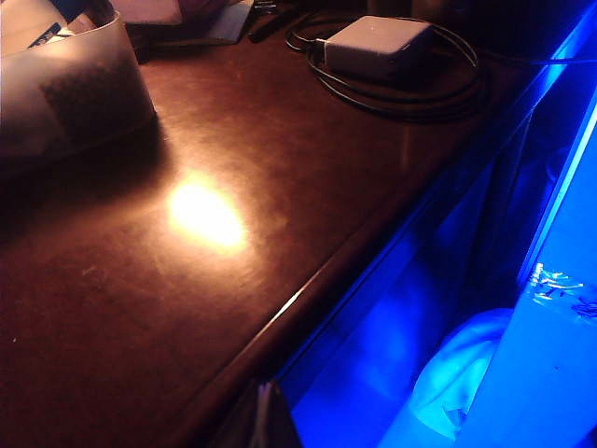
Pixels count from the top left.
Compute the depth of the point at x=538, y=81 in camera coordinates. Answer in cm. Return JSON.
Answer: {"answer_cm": 38.4}
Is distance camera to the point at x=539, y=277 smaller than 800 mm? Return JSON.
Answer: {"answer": true}
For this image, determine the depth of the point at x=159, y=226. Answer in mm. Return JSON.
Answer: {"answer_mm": 269}
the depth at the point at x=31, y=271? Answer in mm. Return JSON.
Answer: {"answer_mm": 251}
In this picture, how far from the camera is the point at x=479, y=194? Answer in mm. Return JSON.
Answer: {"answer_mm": 802}
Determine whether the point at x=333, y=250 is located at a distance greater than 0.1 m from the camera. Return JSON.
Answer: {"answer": true}
